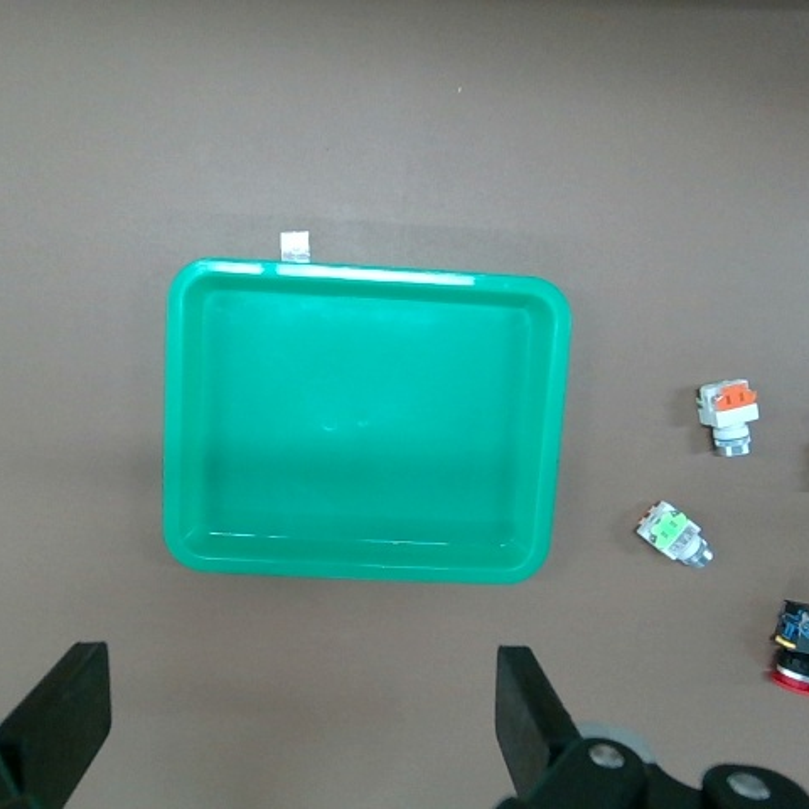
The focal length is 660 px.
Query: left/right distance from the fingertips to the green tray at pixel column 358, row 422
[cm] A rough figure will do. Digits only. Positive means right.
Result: 2
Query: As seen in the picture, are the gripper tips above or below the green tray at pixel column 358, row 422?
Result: below
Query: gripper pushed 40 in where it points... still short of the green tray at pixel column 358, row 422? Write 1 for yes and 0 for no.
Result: 0
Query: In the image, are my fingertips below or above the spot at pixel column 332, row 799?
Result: above
